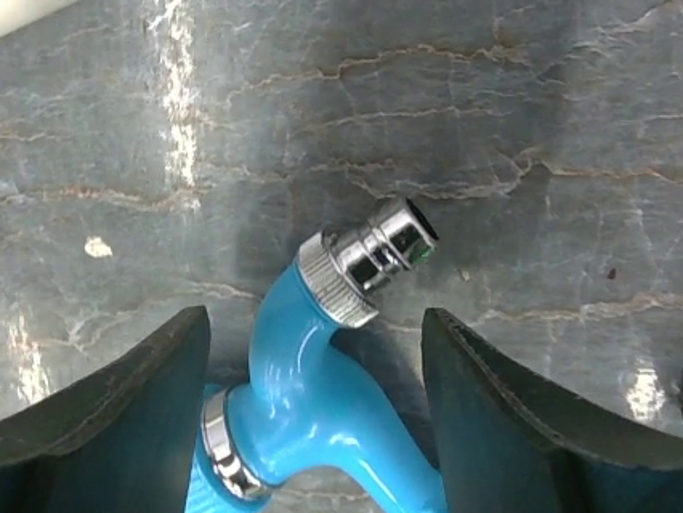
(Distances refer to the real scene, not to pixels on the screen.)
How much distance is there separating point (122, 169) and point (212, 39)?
0.04m

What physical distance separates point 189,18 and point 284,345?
0.247ft

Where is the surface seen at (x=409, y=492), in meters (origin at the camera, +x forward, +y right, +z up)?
(0.169, 0.018, -0.063)

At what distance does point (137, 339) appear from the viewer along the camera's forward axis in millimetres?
178

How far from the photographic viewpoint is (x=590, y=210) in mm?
145

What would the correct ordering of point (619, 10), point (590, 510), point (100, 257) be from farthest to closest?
point (100, 257) → point (619, 10) → point (590, 510)

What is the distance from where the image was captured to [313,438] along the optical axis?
0.506ft

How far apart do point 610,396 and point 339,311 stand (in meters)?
0.08

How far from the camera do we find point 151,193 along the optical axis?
6.04 inches

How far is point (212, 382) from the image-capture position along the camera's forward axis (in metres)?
0.18

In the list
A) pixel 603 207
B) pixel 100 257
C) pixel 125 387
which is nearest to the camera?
pixel 125 387

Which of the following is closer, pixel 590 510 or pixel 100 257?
pixel 590 510

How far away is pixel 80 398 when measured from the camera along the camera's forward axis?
0.09 meters

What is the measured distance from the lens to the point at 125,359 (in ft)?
0.37

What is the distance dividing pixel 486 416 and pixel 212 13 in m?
0.10

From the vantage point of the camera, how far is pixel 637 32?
12.4 cm

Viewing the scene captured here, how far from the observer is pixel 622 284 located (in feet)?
0.51

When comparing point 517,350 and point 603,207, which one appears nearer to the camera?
point 603,207

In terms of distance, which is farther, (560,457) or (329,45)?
(329,45)

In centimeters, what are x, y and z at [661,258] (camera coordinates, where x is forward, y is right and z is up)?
(14.9, 7.5, 0.0)

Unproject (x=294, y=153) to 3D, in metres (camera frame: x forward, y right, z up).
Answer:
(0.144, -0.011, 0.024)

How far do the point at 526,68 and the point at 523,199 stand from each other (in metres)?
0.03

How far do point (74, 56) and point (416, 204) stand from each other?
3.34 inches
